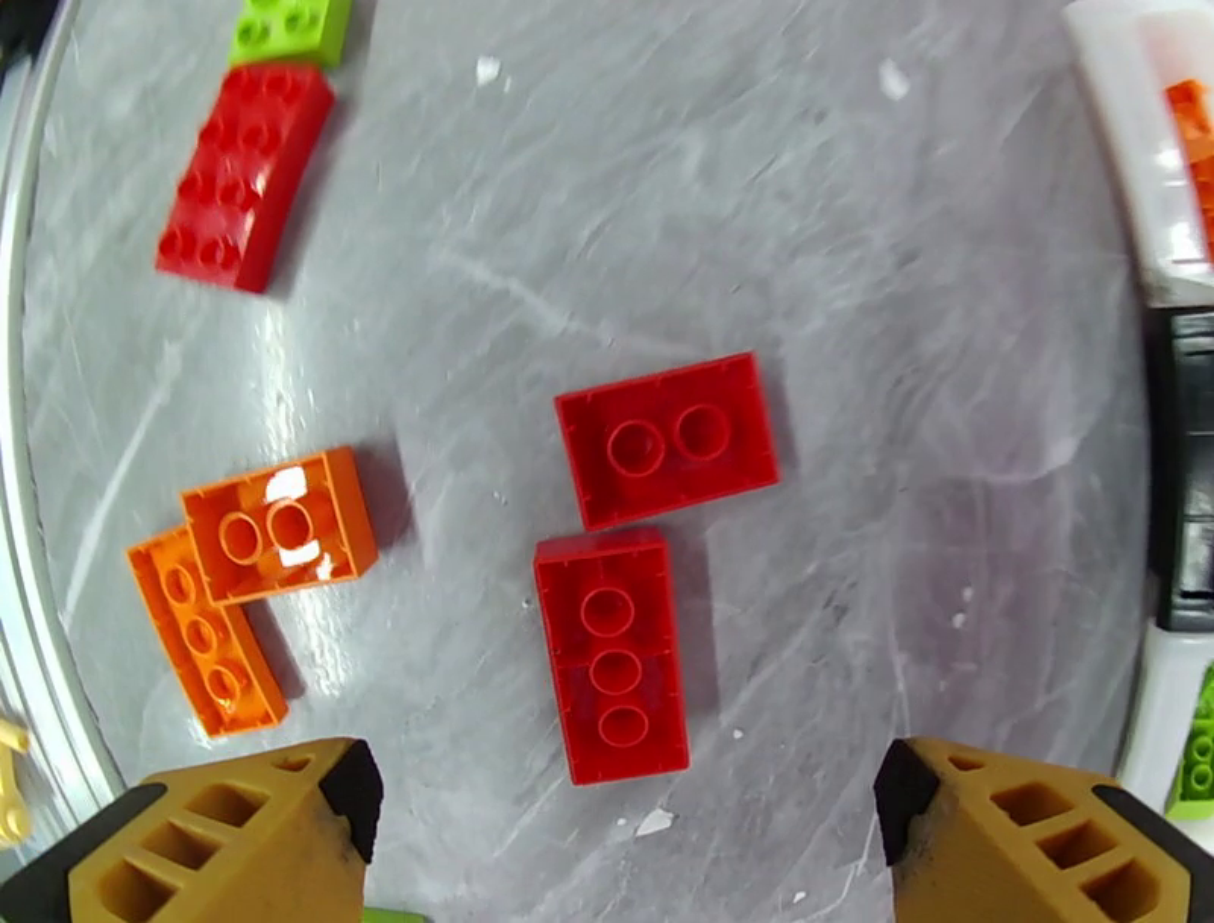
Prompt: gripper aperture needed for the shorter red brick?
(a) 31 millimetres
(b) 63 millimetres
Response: a

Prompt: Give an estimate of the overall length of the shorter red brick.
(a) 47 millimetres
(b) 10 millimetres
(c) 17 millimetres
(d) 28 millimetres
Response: a

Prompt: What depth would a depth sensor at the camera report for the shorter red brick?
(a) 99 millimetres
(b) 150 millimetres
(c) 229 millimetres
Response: b

